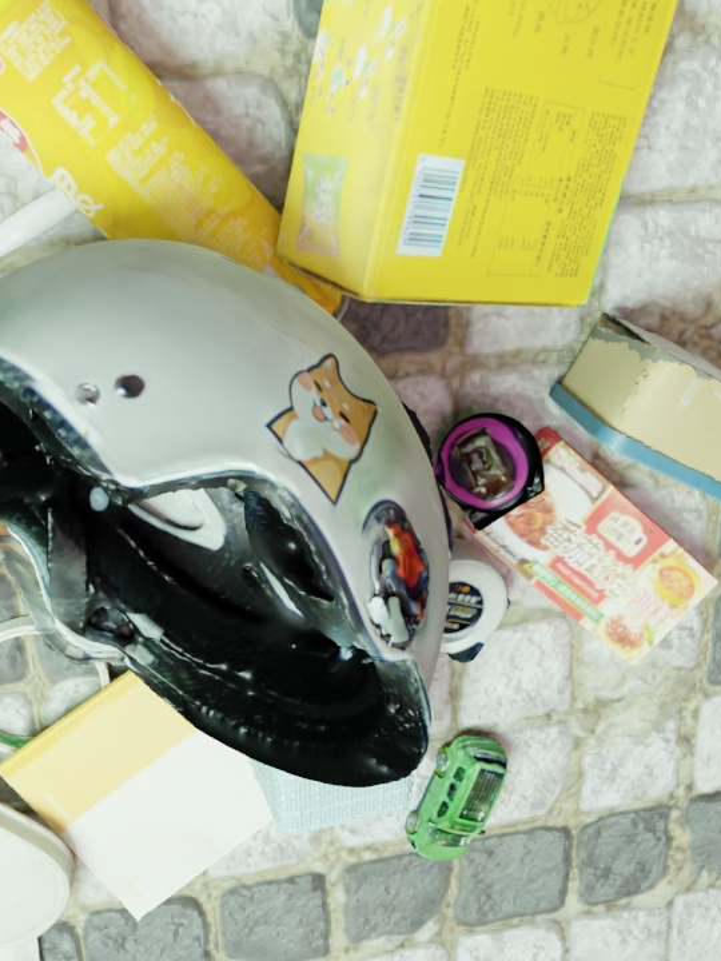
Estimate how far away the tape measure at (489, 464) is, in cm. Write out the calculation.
Opposite edges: (445, 491), (534, 435)
Physical size ~ 5.8 cm
Apparent size = sqrt((534 - 445)**2 + (491 - 435)**2) = 105 px
Focal length ~ 1230 px
Depth = focal length * physical size / apparent size = 1230 * 5.8 / 105 = 67.9 cm
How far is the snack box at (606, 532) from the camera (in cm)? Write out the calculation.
Opposite edges: (537, 433), (713, 590)
Physical size ~ 14.0 cm
Apparent size = sqrt((713 - 537)**2 + (590 - 433)**2) = 236 px
Depth = focal length * physical size / apparent size = 1230 * 14.0 / 236 = 73.0 cm
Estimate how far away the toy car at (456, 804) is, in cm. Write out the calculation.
Opposite edges: (488, 734), (428, 859)
Physical size ~ 8.8 cm
Apparent size = sqrt((488 - 428)**2 + (859 - 734)**2) = 139 px
Depth = focal length * physical size / apparent size = 1230 * 8.8 / 139 = 77.9 cm
